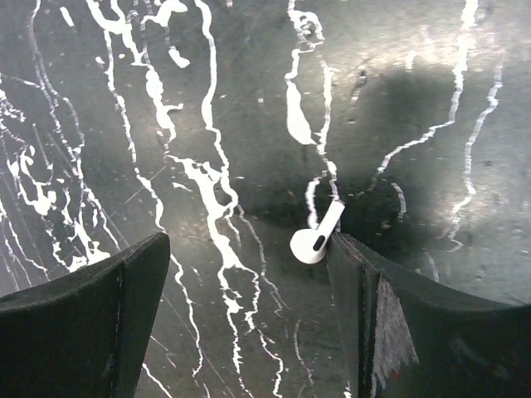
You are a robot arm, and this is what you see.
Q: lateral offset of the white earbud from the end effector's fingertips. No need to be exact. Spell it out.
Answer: right by one inch
